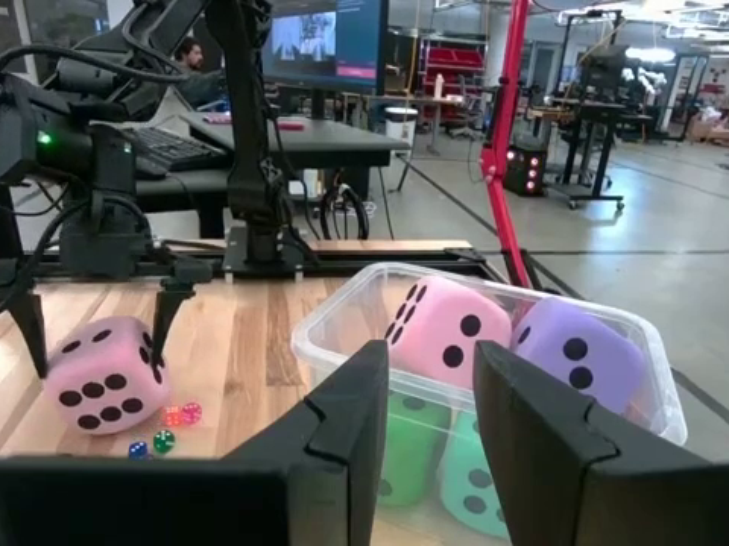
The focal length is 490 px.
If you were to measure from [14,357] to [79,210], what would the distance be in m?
0.25

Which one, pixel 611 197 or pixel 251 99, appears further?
pixel 611 197

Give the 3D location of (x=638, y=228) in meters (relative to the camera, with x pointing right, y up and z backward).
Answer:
(2.366, 0.386, -4.150)

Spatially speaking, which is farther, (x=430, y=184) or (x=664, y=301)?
(x=430, y=184)

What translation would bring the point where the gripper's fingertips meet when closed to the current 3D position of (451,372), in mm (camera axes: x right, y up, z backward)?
(51, -56, -264)

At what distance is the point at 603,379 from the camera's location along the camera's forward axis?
345 mm

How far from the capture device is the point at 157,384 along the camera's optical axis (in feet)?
1.52

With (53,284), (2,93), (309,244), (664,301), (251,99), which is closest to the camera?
(2,93)

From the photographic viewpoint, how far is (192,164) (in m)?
1.12

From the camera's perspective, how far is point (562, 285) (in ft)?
9.78

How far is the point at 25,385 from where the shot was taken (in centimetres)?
51.1

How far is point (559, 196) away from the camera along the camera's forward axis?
4916 millimetres

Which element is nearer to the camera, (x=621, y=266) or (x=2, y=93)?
(x=2, y=93)

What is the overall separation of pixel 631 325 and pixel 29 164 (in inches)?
18.67

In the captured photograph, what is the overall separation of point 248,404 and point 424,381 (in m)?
0.26

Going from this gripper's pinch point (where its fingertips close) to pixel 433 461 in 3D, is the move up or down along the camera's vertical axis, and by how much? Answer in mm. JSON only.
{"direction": "down", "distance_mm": 113}

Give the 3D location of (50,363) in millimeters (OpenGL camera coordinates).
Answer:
(-275, -79, -442)

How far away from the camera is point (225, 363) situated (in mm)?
571

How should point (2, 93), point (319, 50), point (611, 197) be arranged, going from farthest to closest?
point (611, 197) → point (319, 50) → point (2, 93)

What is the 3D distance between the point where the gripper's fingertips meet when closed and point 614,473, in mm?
57

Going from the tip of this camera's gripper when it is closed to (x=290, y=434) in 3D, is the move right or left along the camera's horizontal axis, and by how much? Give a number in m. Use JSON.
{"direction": "left", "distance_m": 0.025}

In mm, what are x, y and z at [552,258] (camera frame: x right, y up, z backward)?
(1302, 100, -3369)

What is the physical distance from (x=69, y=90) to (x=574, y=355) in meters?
0.46

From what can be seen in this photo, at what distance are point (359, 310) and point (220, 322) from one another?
0.948 feet

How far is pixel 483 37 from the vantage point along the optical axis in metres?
5.40

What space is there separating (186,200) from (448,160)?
16.278 ft

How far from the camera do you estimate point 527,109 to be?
4.94m
